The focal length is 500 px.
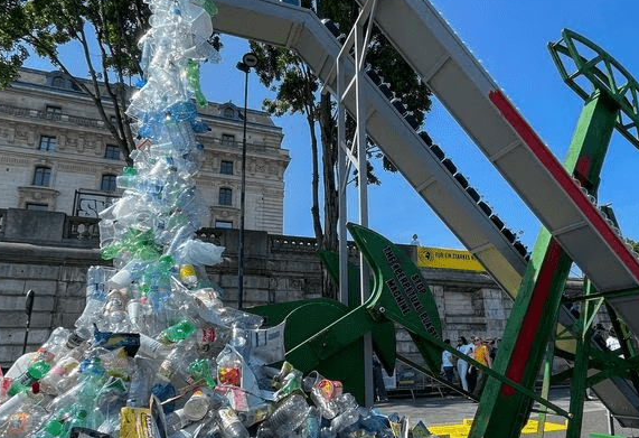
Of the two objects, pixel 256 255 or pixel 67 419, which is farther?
pixel 256 255

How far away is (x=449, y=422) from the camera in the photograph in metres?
8.79

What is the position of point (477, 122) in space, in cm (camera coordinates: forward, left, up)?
(462, -150, 91)

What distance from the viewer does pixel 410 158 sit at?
19.0 ft

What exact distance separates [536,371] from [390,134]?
2.96m

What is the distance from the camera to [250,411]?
2748mm

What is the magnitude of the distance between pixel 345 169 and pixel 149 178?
76.6 inches

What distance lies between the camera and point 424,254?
20.0 m

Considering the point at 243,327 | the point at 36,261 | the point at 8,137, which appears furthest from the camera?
the point at 8,137

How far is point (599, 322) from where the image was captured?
19181 mm

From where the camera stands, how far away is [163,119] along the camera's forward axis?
383cm

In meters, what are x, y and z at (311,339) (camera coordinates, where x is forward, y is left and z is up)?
(3.77, 0.05, -0.91)

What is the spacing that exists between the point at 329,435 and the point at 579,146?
13.7ft

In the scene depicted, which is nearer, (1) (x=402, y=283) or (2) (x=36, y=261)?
(1) (x=402, y=283)

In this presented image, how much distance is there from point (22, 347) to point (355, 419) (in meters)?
13.7

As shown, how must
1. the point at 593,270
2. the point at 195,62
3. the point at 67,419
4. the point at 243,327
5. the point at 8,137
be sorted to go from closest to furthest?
the point at 67,419, the point at 243,327, the point at 195,62, the point at 593,270, the point at 8,137

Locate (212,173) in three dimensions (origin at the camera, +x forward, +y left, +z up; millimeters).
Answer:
(40655, 8358, 3607)

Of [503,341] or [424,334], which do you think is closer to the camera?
[424,334]

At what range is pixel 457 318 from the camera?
61.8ft

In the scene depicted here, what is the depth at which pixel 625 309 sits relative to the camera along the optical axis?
189 inches

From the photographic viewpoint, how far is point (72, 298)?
581 inches

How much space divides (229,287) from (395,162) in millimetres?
11440

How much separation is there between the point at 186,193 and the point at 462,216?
338 cm
